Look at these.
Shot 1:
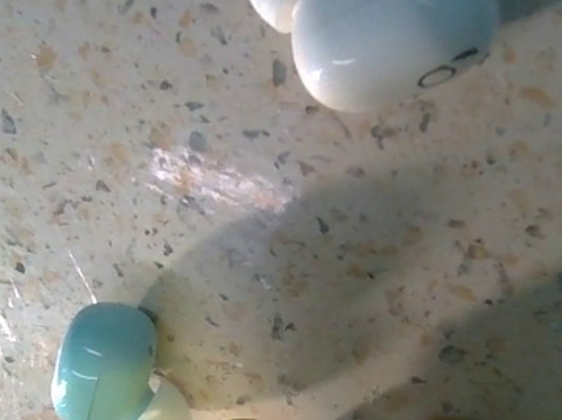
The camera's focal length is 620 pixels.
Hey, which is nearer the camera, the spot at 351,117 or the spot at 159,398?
spot at 351,117
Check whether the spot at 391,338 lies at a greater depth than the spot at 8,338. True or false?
false
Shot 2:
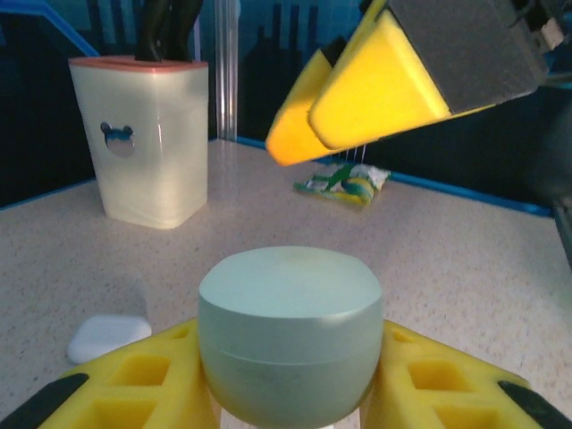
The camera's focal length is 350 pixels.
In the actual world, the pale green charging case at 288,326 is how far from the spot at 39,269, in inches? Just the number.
16.4
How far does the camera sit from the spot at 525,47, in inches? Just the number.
4.1
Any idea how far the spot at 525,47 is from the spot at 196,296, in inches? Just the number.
12.9
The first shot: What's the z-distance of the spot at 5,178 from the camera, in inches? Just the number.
4.0
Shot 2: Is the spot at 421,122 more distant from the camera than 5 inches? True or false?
false
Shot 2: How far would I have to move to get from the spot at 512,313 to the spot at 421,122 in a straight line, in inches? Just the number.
13.8
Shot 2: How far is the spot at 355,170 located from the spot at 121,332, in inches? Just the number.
18.0
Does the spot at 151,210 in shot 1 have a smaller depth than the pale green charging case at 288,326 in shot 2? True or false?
false
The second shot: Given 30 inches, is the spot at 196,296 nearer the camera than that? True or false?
true
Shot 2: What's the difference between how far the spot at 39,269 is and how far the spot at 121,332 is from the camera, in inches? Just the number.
3.7
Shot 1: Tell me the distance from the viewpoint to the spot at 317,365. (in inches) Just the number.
3.6
